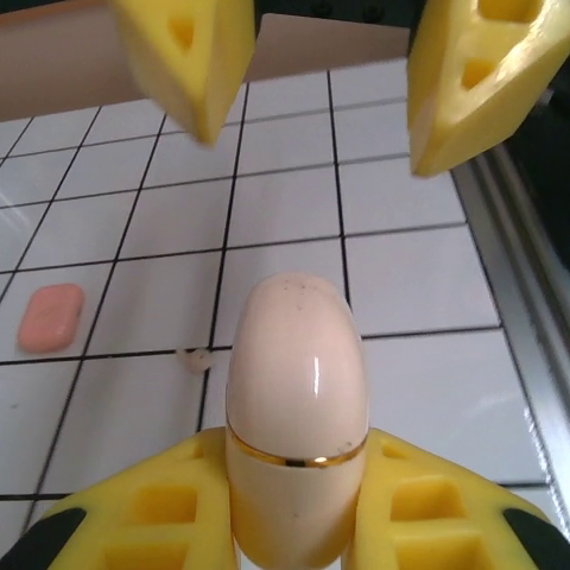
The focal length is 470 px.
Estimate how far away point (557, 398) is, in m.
0.270
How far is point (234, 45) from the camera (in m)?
0.104
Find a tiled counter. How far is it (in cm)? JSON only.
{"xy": [399, 202], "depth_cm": 40.0}
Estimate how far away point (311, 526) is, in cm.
6.6
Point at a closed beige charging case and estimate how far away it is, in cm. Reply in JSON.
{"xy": [293, 416], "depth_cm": 6.3}
